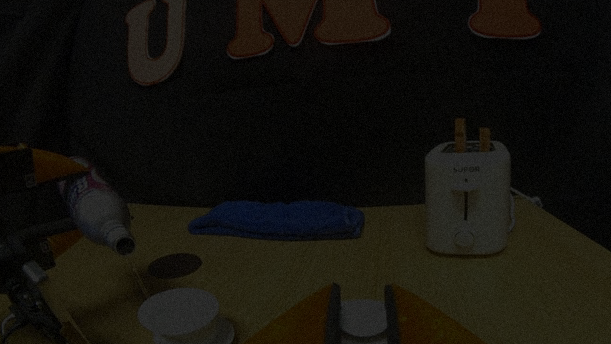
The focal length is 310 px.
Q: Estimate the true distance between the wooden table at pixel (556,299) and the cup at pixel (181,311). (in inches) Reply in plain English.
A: The actual distance between the wooden table at pixel (556,299) and the cup at pixel (181,311) is close to 15.0 inches.
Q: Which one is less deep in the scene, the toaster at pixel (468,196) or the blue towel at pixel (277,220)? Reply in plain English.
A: Comparing how far the toaster at pixel (468,196) and the blue towel at pixel (277,220) are from the camera, the nearer is the toaster.
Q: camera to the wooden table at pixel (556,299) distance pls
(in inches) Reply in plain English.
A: The estimated depth of the wooden table at pixel (556,299) from the camera is 8.3 inches.
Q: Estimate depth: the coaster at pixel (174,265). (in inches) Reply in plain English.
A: From the lens, the coaster at pixel (174,265) is about 18.4 inches away.
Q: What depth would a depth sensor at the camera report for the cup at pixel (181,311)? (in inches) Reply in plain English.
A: The image puts the cup at pixel (181,311) at a depth of 9.7 inches.
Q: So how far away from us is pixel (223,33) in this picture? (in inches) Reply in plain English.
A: The z-distance from the camera to pixel (223,33) is 25.2 inches.
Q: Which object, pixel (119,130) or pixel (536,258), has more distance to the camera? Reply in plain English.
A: Between pixel (119,130) and pixel (536,258), the one lying at greater depth is pixel (119,130).
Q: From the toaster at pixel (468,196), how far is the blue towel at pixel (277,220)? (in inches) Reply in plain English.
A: Straight-line distance, the toaster at pixel (468,196) to the blue towel at pixel (277,220): 14.4 inches.
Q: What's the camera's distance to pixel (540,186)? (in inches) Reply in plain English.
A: The camera sees pixel (540,186) at a depth of 19.4 inches.
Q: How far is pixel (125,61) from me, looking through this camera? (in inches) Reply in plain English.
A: From the lens, pixel (125,61) is about 30.4 inches away.
